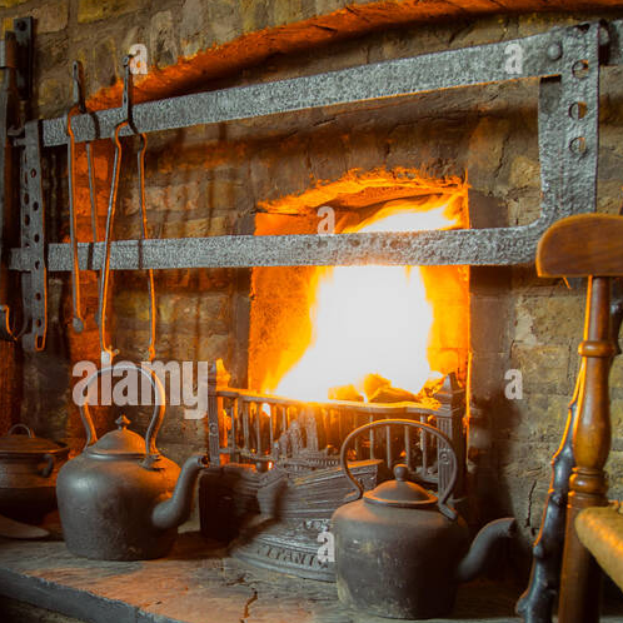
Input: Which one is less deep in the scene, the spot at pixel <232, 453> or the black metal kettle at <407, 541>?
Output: the black metal kettle at <407, 541>
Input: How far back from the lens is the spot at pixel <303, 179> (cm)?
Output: about 198 cm
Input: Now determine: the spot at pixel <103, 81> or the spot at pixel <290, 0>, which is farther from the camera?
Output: the spot at pixel <103, 81>
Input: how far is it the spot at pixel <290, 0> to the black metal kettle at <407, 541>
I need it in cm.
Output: about 89 cm
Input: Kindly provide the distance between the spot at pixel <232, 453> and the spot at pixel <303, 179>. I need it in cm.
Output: about 49 cm
